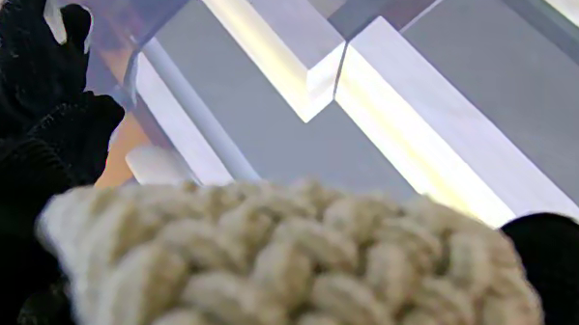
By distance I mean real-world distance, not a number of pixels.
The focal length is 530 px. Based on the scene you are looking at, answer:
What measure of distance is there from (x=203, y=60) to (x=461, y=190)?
0.25m

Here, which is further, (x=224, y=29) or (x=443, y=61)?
(x=224, y=29)

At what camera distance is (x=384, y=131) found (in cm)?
41.6

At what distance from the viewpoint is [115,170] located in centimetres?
48.9

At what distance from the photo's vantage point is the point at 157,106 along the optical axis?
0.49 m

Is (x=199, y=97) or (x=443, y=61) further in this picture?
(x=199, y=97)

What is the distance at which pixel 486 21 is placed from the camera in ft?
1.37

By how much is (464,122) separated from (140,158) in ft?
0.91

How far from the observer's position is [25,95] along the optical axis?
13.8 centimetres

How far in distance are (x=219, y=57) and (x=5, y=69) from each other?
35.6cm

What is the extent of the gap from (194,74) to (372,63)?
16.1 centimetres

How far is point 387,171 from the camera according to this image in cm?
40.3

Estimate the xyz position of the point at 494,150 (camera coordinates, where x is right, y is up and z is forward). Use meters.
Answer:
(0.142, 0.007, 0.385)

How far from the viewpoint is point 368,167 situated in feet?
1.34

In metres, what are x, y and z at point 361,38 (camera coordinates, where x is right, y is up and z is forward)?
(0.057, 0.098, 0.447)

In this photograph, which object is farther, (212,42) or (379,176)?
(212,42)

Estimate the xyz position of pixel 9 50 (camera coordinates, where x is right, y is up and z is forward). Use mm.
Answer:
(-74, 29, 138)

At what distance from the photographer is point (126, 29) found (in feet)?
1.75

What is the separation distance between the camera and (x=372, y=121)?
0.42m

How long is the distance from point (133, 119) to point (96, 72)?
0.248ft

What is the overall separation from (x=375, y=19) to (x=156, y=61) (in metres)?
0.21
